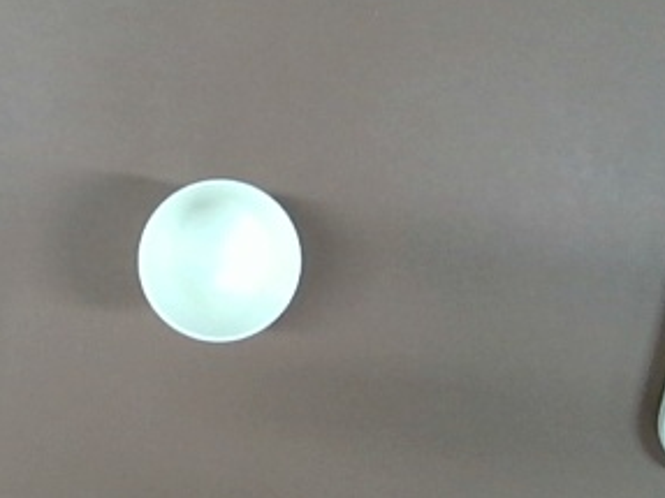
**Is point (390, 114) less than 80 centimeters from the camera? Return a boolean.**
True

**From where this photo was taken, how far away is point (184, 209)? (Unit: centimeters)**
Maybe 41.8 centimeters.

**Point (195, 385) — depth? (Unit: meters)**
Estimated at 0.512 meters.

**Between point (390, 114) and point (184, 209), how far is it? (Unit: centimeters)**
My estimate is 15.2 centimeters.

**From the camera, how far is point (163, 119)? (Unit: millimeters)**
Close to 492 millimeters.

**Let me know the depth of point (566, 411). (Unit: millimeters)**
It's 555 millimeters away.

